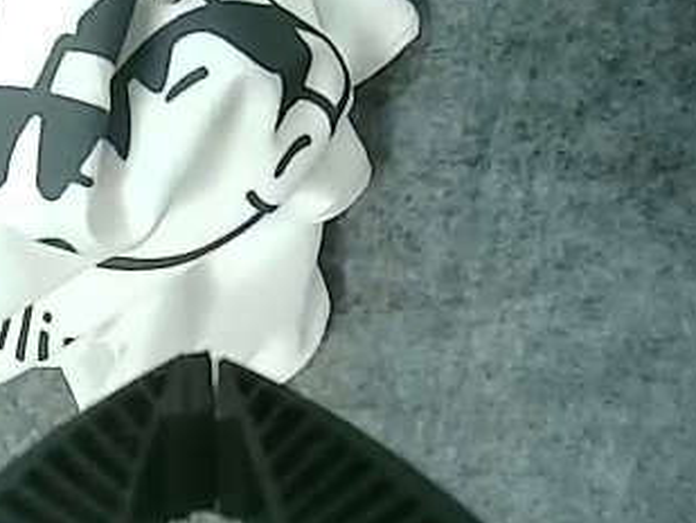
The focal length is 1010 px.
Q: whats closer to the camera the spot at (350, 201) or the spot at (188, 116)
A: The spot at (188, 116).
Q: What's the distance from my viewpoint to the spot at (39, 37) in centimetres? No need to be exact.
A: 18cm.
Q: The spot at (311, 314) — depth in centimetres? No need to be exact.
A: 25cm.
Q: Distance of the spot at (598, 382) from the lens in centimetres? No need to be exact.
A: 26cm.
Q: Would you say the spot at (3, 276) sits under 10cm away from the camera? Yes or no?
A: No.
